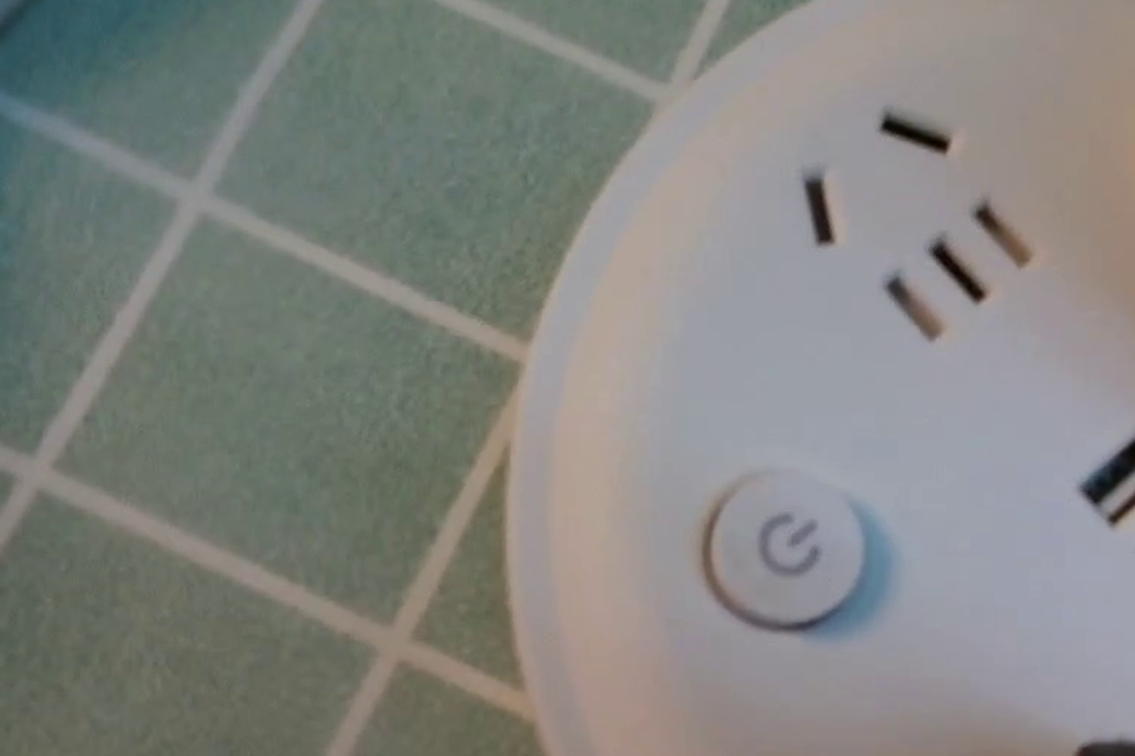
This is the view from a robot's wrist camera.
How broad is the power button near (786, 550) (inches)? 0.6 inches
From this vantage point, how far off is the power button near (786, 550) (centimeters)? 13.0 centimeters
